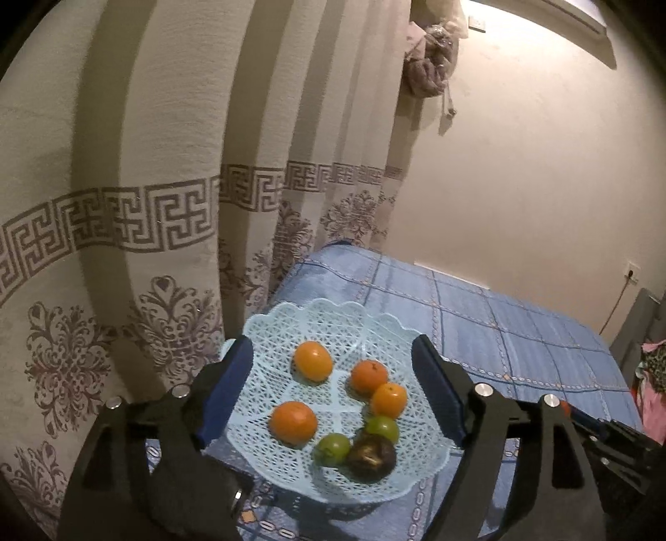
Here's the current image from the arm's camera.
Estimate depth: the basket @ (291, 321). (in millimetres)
Around 271 mm.
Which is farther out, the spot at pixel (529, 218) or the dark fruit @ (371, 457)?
The spot at pixel (529, 218).
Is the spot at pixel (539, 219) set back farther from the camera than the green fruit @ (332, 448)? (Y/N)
Y.
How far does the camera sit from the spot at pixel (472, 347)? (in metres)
Around 0.336 m.
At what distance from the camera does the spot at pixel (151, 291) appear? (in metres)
Around 0.165 m.
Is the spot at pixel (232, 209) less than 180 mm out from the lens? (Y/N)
N.
